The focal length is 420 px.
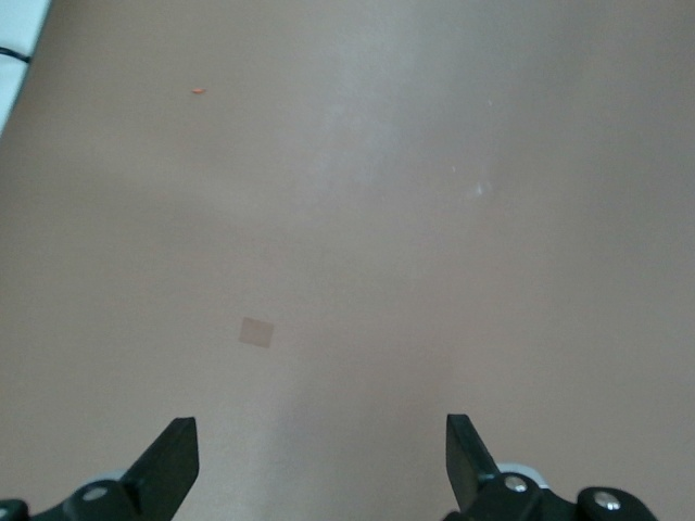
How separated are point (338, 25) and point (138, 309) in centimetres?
32.2

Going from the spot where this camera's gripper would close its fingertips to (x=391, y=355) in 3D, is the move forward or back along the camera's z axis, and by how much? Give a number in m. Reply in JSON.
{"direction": "forward", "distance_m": 0.224}

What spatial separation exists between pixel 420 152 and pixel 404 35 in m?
0.110

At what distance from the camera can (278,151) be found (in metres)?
0.388

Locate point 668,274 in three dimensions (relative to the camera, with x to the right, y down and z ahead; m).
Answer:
(0.297, 0.008, 0.390)

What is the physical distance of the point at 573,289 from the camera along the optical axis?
0.389 metres

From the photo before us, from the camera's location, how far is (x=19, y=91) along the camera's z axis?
383 mm

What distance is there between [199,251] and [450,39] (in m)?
0.304

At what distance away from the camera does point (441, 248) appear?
389 millimetres

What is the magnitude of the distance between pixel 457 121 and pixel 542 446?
0.313 m

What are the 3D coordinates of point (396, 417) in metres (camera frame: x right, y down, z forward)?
(0.043, 0.141, 0.389)

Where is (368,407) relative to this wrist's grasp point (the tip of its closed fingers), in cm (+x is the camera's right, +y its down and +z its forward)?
(2.7, 6.9, 22.4)

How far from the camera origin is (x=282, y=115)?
1.271ft

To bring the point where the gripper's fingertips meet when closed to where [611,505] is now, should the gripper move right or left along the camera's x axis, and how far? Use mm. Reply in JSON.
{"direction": "right", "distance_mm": 68}

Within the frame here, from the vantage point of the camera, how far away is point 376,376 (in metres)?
0.389

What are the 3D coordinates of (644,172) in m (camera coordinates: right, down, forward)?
(0.274, -0.087, 0.389)

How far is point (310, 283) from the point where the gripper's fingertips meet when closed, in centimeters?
23.0

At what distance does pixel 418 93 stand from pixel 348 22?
0.093 meters

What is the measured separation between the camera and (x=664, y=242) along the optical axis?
1.279 ft

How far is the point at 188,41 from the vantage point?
38.6 centimetres

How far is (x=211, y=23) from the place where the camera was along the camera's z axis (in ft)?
1.268

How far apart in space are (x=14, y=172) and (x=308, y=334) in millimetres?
310
